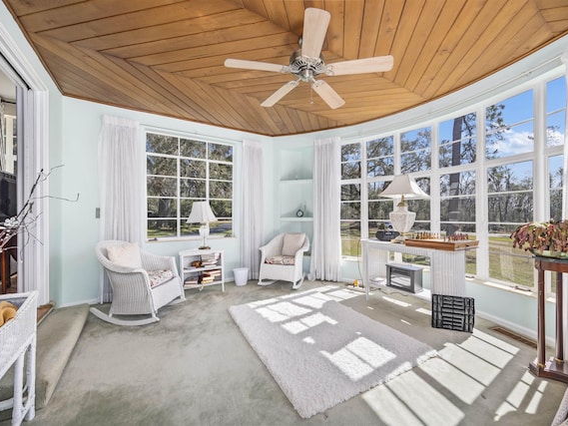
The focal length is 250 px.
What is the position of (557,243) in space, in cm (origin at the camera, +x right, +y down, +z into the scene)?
(179, 20, 161)

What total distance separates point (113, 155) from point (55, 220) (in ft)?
3.38

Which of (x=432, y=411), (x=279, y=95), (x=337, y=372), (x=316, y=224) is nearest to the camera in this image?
(x=432, y=411)

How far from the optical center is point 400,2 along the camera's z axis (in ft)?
5.50

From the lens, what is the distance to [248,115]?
3798 millimetres

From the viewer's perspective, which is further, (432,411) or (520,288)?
(520,288)

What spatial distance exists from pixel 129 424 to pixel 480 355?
251 cm

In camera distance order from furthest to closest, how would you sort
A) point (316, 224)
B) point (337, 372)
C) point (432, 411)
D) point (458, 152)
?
1. point (316, 224)
2. point (458, 152)
3. point (337, 372)
4. point (432, 411)

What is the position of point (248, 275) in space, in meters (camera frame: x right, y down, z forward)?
(-0.60, 1.08, 4.36)

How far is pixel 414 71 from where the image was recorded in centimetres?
254

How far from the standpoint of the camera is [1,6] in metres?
1.77

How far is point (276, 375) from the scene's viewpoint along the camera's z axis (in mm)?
1782

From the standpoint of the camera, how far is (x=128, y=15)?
74.3 inches

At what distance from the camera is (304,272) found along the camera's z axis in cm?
456

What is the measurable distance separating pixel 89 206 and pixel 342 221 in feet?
12.2

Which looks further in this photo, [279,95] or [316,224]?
[316,224]

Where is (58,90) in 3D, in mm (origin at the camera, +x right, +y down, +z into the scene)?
(-2613, -1426, 3006)

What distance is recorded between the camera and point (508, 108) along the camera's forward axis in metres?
2.66

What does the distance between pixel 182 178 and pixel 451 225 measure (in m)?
3.97

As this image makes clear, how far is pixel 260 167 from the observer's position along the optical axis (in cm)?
459

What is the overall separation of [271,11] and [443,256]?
2608 millimetres

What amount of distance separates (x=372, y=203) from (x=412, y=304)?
1.64 metres
